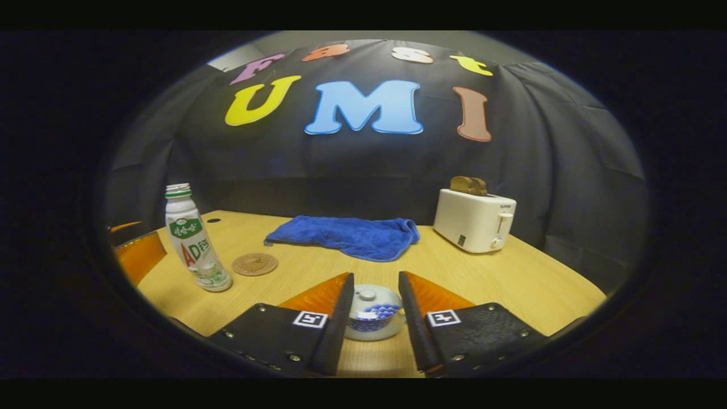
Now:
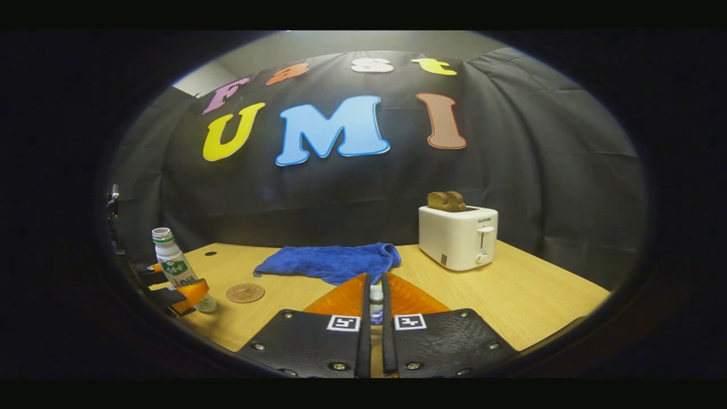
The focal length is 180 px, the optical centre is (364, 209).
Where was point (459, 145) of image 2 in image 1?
[485, 139]
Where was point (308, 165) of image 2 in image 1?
[338, 136]
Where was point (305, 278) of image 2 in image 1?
[322, 249]
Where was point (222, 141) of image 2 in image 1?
[250, 107]
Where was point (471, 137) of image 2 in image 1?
[496, 133]
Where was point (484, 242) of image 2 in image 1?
[501, 227]
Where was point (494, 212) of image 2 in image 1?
[513, 201]
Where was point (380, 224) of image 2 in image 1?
[400, 202]
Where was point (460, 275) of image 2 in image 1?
[475, 257]
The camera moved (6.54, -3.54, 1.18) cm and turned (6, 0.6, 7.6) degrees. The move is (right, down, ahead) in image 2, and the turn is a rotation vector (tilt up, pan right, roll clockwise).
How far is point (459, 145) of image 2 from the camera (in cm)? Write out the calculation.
Match in image 1: (485, 139)
Lens distortion: too large to triangulate
Depth ≈ 53.6 cm
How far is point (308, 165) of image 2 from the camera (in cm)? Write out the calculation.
Match in image 1: (338, 136)
Lens distortion: too large to triangulate
Depth ≈ 58.0 cm
